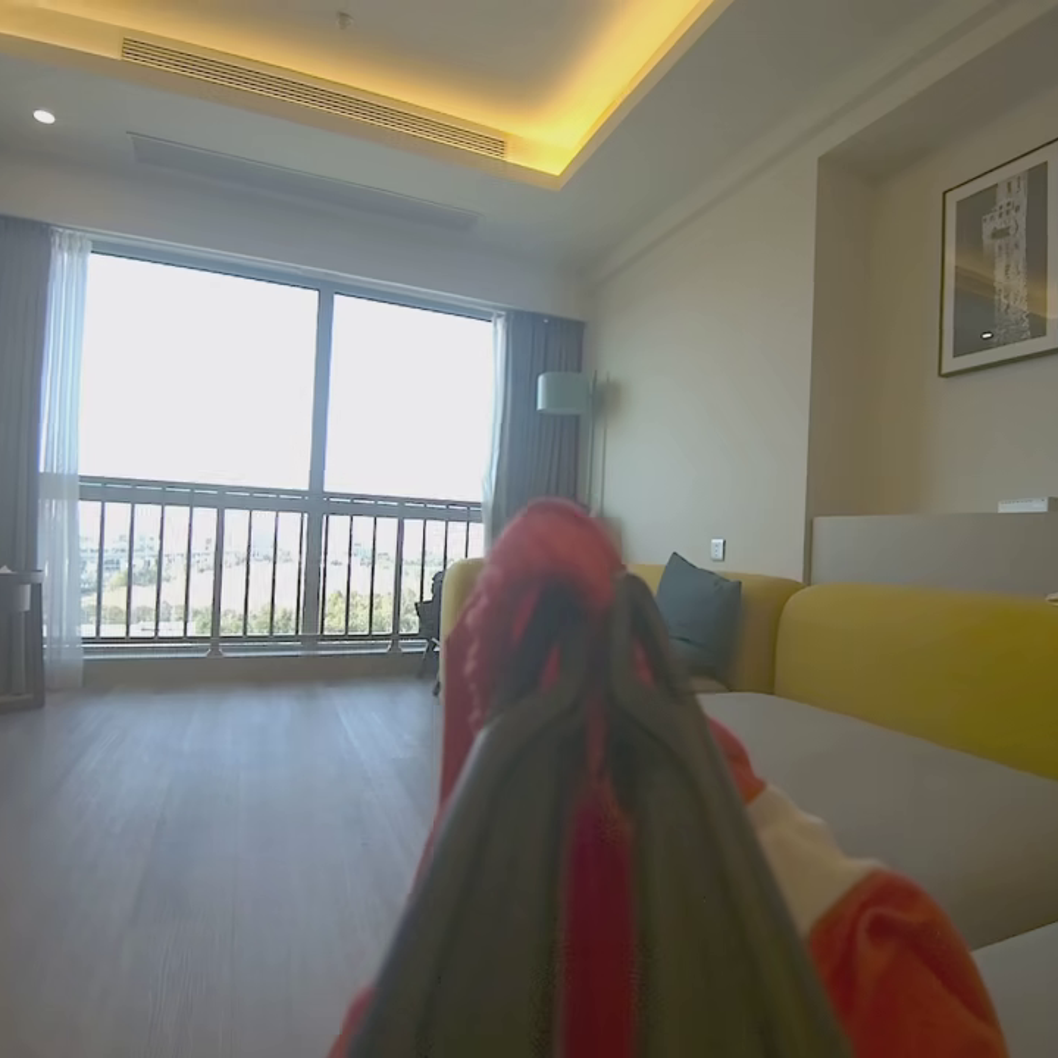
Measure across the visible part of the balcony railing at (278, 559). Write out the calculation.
Real span ≈ 69.2 cm
Endpoints: (274, 643), (283, 489)
Apparent span = √((283 − 274)² + (643 − 489)²) = 154 px
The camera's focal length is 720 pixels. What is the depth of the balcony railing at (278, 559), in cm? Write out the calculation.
Distance = focal length × real span ÷ apparent span = 720 × 69.2 ÷ 154 = 323.5 cm
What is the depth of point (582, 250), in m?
3.52
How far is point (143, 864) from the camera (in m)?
1.50
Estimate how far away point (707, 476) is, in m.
2.74
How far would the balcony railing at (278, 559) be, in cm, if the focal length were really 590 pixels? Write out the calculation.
Distance = focal length × real span ÷ apparent span = 590 × 69.2 ÷ 154 = 265.1 cm
